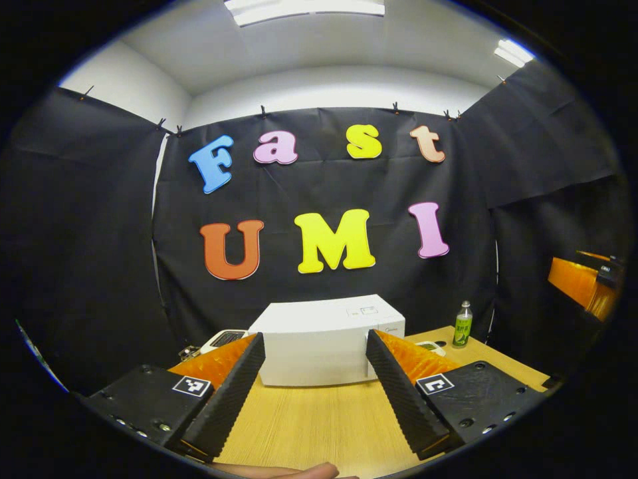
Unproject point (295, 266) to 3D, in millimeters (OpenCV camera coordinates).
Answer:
(-104, 134, 922)

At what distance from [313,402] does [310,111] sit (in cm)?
145.6

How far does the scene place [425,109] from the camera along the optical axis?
1.077m

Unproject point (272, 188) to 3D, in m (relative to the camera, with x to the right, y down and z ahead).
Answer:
(-0.218, -0.274, 0.963)

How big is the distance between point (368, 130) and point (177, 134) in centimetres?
114.9

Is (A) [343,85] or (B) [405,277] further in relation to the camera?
(A) [343,85]

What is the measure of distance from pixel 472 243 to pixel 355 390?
3.117ft

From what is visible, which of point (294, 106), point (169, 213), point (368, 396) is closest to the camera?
point (368, 396)

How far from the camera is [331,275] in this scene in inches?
36.30

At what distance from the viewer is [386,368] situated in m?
0.097

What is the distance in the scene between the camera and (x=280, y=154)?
988 mm

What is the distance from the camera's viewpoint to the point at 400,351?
0.352 feet

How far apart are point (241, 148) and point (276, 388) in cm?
118.6

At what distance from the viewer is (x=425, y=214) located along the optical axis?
0.932m

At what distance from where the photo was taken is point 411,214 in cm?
93.5

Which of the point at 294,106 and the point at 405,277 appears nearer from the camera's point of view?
the point at 405,277

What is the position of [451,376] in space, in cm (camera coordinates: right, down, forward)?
(5.9, 6.8, 6.1)

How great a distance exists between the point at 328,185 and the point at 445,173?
25.72 inches

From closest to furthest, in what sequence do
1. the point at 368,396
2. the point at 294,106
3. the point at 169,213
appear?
the point at 368,396 < the point at 169,213 < the point at 294,106

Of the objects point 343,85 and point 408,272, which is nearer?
point 408,272

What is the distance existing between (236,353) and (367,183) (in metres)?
0.984

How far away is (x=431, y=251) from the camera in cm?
90.8

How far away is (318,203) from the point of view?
964 mm
